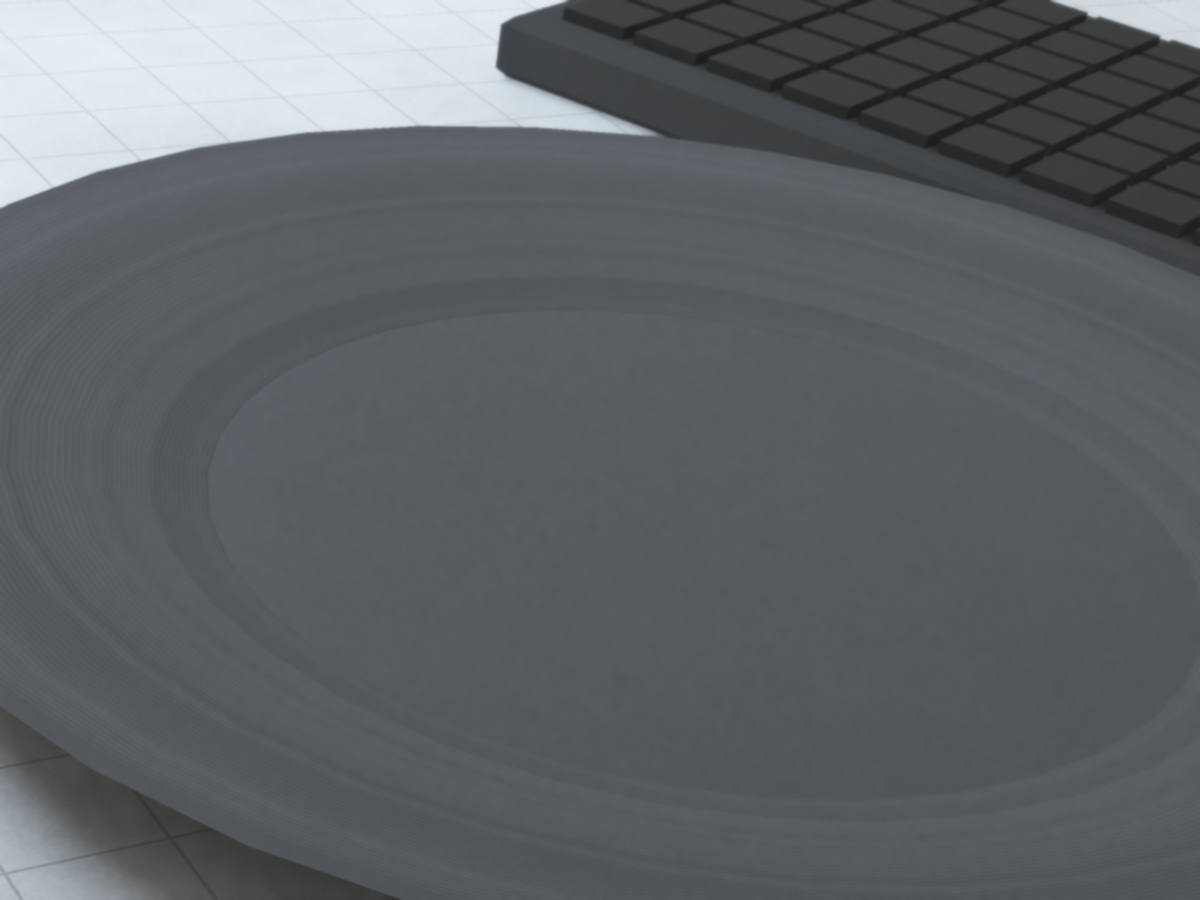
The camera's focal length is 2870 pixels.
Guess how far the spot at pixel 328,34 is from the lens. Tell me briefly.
The depth is 64 centimeters.
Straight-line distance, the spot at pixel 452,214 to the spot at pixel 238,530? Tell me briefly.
Roughly 12 centimeters.
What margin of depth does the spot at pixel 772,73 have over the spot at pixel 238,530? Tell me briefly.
My estimate is 18 centimeters.
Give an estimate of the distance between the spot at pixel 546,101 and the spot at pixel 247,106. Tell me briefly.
Straight line: 7 centimeters.
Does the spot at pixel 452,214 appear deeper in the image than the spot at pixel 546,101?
nope
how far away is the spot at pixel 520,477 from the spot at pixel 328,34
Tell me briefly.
Around 22 centimeters.
